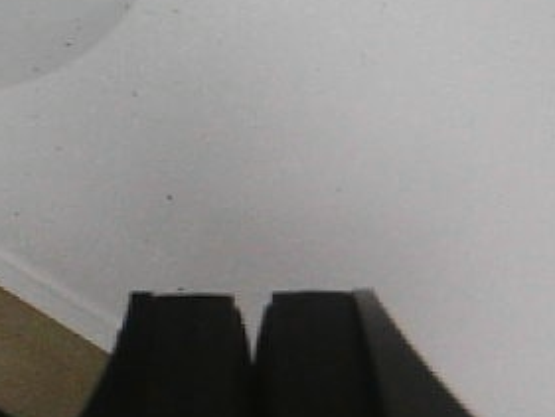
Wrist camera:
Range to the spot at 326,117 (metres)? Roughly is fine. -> 0.32 metres or so.
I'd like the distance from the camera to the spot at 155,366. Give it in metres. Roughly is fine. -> Roughly 0.10 metres from the viewpoint.
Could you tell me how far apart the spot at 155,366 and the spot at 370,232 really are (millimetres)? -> Looks like 221 millimetres.
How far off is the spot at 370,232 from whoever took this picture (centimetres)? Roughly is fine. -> 31 centimetres, roughly.
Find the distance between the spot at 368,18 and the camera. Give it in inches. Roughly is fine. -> 13 inches, roughly.
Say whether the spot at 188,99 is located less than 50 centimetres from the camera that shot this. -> Yes
